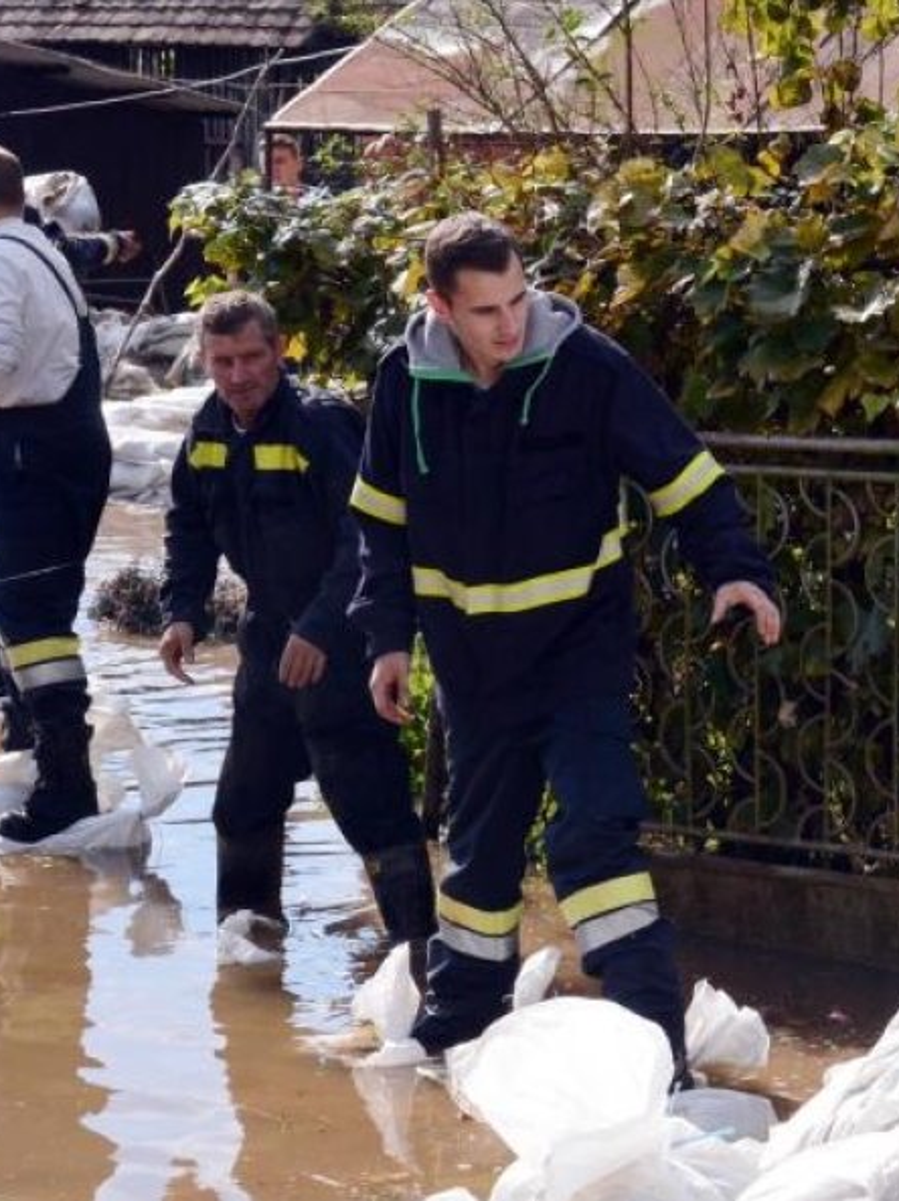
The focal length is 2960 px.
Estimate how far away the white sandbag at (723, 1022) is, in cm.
573.0
